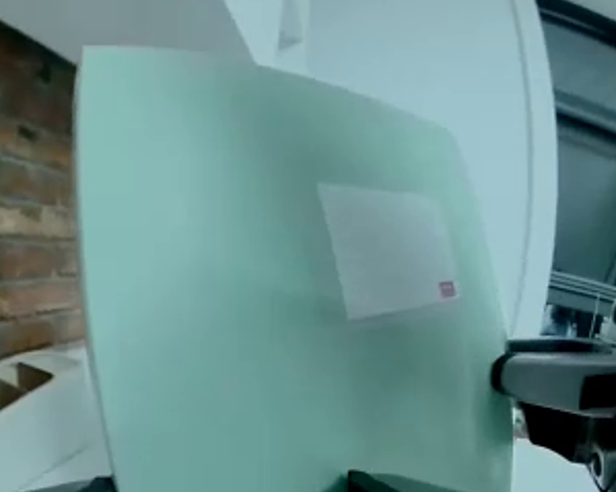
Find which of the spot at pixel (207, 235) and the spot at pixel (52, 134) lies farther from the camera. The spot at pixel (52, 134).
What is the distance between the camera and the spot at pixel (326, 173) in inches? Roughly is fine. ~4 inches.
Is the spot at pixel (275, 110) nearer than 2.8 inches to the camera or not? No.
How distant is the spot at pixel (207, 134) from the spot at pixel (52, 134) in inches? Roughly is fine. ~19 inches.
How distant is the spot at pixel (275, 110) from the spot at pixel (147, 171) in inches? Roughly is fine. ~2 inches.
